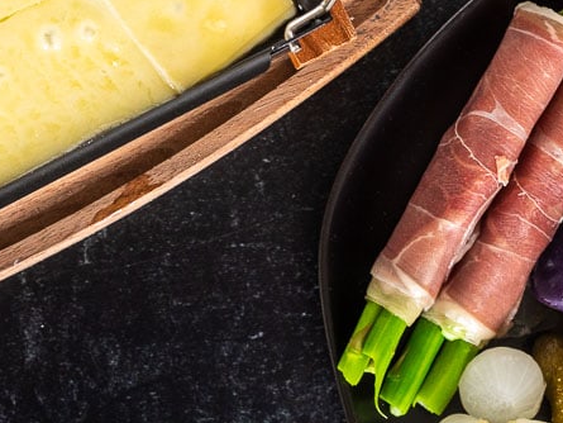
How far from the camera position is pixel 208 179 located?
2.27 m

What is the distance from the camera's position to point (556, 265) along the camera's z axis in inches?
83.9

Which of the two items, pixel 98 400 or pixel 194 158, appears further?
pixel 98 400

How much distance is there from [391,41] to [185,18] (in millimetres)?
697

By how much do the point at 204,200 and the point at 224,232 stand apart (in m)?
0.08

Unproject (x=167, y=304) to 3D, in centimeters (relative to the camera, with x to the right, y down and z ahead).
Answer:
(-24, 20, 231)

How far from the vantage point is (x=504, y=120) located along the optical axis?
208 cm

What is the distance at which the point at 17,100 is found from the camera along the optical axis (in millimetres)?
1667

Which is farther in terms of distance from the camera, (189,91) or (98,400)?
(98,400)

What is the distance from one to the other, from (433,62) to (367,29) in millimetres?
317

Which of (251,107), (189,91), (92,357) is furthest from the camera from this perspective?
(92,357)

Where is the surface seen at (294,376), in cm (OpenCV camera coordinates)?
(3, 35, 233)

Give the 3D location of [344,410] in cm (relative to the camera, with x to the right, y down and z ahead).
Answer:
(13, 39, 217)

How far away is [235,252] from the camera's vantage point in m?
2.30

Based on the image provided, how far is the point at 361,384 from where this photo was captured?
2221mm

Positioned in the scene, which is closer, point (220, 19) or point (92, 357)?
point (220, 19)

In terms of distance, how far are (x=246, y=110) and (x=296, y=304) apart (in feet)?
1.84

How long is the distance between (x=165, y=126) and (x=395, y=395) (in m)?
0.73

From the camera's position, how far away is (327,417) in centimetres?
233

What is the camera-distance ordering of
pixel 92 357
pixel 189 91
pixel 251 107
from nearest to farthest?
1. pixel 189 91
2. pixel 251 107
3. pixel 92 357

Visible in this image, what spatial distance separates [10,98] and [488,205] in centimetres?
100

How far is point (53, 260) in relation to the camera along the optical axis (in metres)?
2.29

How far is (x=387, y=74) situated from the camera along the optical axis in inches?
88.5
